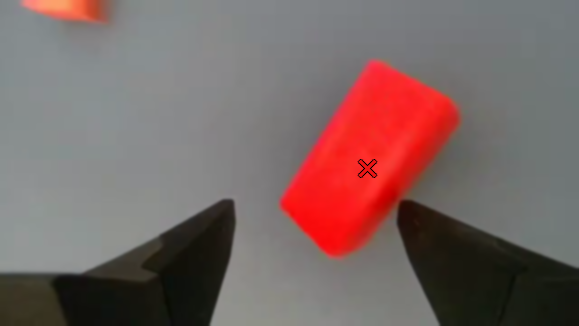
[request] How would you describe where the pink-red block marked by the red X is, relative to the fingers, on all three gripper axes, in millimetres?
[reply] right by 16 mm, up by 20 mm, back by 0 mm
